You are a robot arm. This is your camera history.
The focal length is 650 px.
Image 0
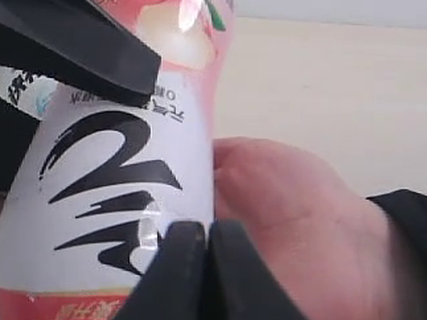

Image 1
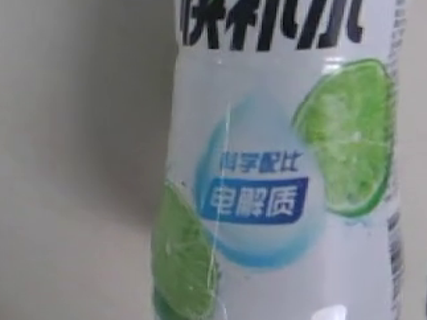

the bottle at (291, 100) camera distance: 14.7 centimetres
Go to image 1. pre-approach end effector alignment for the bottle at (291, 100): right by 2.1 centimetres; up by 1.8 centimetres
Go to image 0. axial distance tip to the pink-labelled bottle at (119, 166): 4.3 centimetres
